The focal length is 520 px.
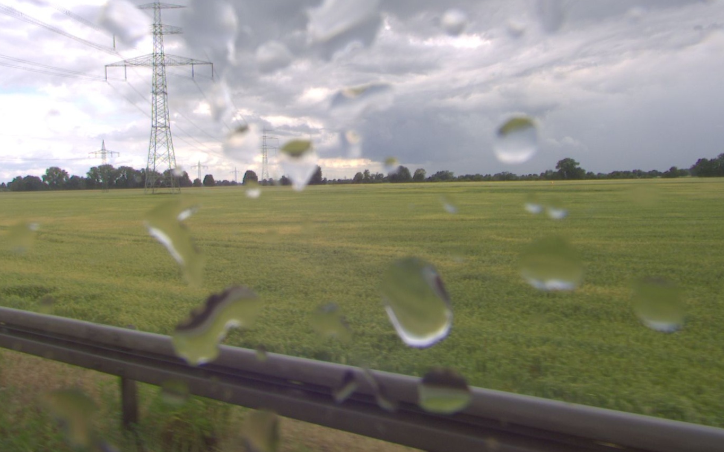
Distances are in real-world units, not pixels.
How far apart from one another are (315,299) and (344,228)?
19.6m

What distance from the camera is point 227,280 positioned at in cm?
1492

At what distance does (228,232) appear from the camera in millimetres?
28994

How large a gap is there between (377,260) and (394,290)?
5500mm

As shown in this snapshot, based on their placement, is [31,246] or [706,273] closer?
[706,273]

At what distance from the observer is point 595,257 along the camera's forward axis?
1997cm

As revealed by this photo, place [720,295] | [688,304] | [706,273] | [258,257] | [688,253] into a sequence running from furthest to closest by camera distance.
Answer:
1. [688,253]
2. [258,257]
3. [706,273]
4. [720,295]
5. [688,304]

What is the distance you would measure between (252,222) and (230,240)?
13.5 metres

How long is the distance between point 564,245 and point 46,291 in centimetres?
2064

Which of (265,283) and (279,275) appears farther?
(279,275)

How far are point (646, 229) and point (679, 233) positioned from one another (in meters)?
2.53

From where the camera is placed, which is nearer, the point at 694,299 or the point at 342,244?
the point at 694,299

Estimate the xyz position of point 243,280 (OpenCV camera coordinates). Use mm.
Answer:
(-3424, 1509, 14791)

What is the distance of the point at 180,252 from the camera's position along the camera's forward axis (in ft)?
69.4

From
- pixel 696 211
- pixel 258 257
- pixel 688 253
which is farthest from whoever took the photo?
pixel 696 211

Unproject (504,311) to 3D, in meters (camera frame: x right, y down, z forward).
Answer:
(2.97, 1.73, 11.49)

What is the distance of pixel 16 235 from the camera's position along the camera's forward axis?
28.8m

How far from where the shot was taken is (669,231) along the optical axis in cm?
2975

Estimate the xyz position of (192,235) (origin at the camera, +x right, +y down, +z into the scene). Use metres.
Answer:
(-9.38, 0.49, 27.89)

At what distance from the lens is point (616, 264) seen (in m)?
18.3

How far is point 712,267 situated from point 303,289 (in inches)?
523

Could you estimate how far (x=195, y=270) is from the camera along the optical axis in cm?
1626

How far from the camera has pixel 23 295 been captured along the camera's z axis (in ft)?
41.9
